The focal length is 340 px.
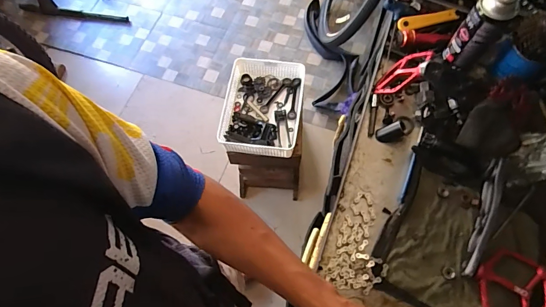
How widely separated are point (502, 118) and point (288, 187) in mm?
948

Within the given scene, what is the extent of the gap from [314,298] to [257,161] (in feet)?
2.702

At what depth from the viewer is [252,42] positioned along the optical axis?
181.5 centimetres

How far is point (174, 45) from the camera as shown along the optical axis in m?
1.830

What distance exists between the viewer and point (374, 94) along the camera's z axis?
673 millimetres

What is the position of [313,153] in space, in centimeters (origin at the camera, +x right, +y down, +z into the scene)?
(18.8, 0.1, 159.0)

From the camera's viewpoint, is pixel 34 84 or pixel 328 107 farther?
pixel 328 107

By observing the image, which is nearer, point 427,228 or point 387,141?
point 427,228

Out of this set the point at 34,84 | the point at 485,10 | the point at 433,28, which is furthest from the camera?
the point at 433,28

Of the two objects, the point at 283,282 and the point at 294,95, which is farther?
the point at 294,95

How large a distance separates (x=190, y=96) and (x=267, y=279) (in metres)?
1.446

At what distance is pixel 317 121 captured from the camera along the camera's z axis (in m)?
1.635

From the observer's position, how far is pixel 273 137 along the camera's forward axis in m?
1.146

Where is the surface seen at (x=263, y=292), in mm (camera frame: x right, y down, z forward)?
(-38, 530, 1309)

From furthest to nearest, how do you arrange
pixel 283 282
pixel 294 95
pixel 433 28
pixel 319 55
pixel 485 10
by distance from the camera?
pixel 319 55 > pixel 294 95 > pixel 433 28 > pixel 485 10 > pixel 283 282

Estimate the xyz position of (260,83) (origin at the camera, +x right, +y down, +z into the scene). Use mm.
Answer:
(-43, -250, 1234)

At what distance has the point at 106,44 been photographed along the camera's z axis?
1.839 meters

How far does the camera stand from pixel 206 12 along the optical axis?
6.406 feet

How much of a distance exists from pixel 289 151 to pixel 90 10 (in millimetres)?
1547

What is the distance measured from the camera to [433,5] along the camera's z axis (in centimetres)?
74.5

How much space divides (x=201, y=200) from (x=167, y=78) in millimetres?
1495

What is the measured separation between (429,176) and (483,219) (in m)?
0.108

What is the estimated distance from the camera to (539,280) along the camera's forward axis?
534 mm
